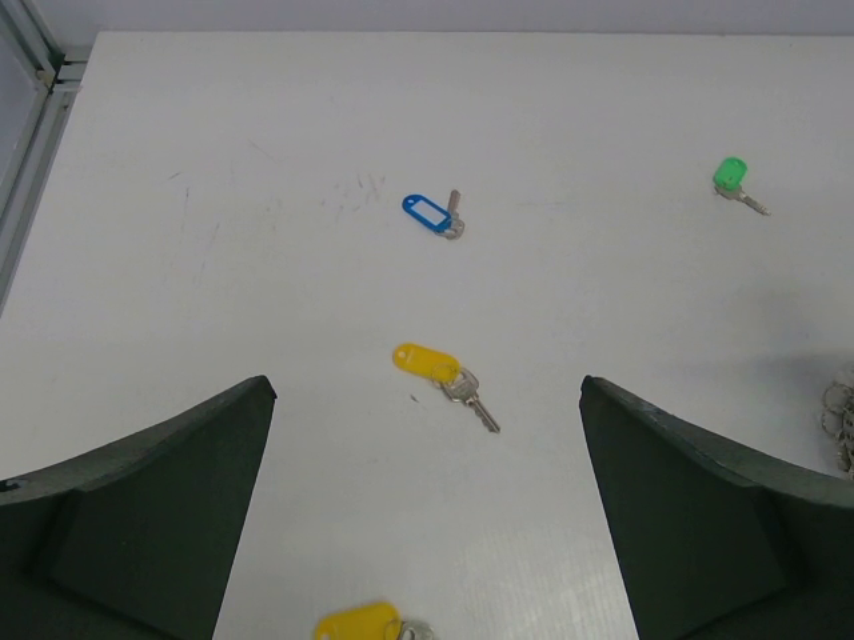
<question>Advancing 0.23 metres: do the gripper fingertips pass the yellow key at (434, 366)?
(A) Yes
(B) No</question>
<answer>(A)</answer>
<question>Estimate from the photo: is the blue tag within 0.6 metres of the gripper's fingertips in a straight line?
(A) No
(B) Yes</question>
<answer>(B)</answer>
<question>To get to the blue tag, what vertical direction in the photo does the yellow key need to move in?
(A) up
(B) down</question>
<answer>(A)</answer>
